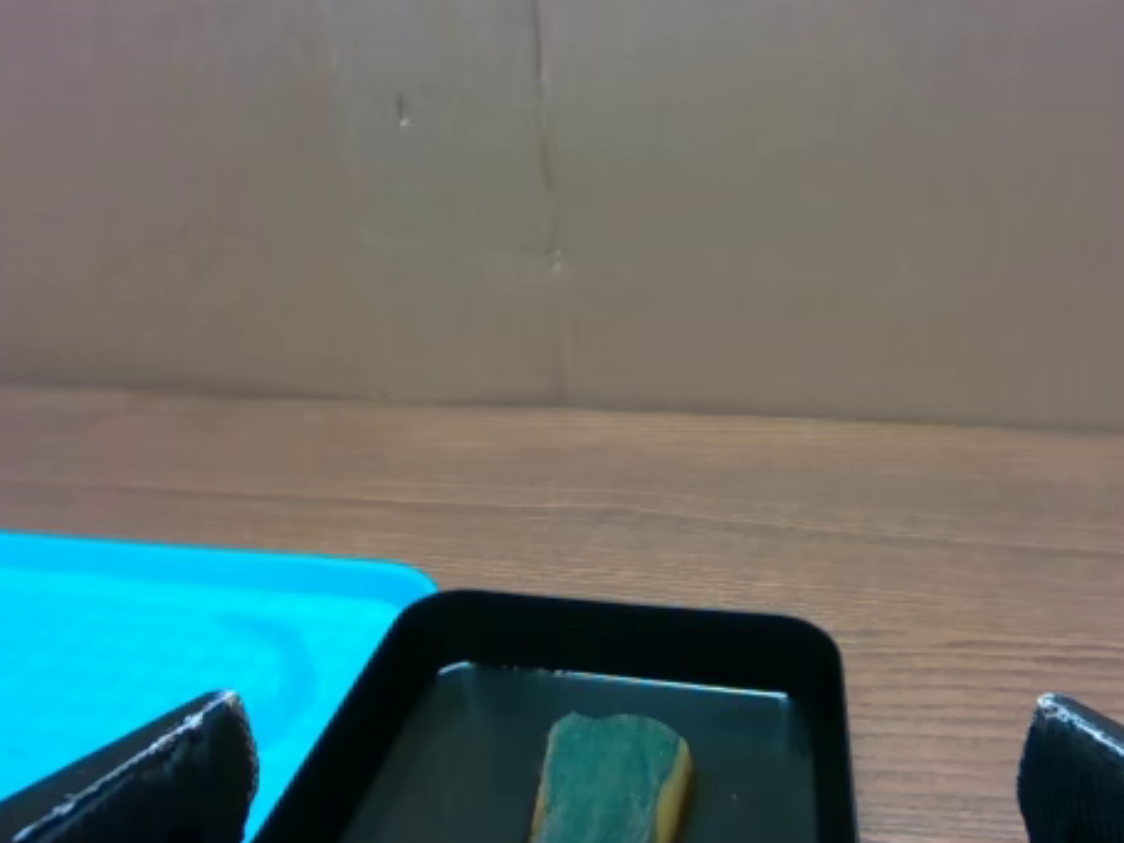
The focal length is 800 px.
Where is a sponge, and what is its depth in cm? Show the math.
Pixel: (616, 770)
Opposite edges: (540, 793), (675, 832)
Size in the image = sqrt((675 - 540)**2 + (832 - 793)**2) = 141 px
Real size ~ 4.8 cm
Distance = focal length * real size / size in the image = 800 * 4.8 / 141 = 27.2 cm
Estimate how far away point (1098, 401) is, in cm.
59.9
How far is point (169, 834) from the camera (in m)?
0.080
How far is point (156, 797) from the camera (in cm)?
7.7
